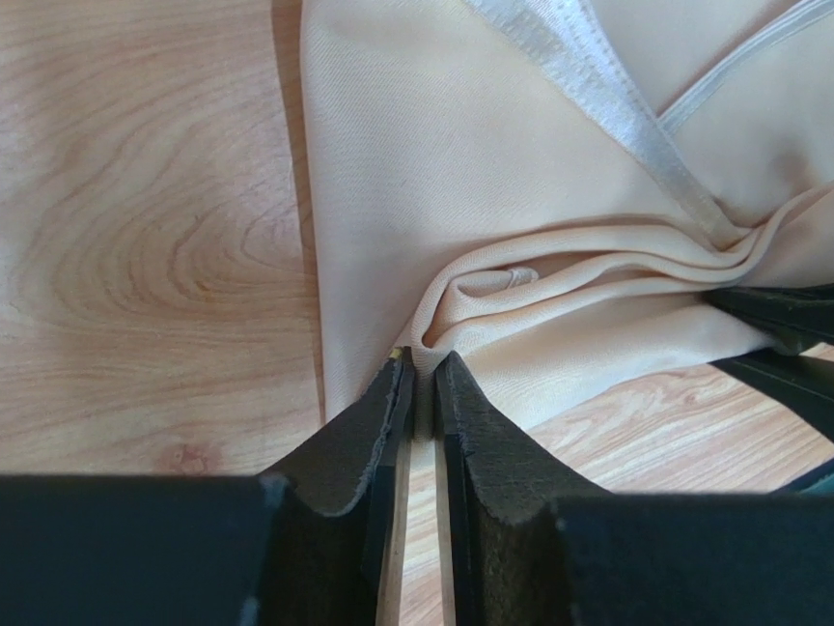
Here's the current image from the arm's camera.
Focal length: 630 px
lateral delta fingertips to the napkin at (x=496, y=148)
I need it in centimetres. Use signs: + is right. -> 2
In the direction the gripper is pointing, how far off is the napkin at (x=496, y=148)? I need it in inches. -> 2
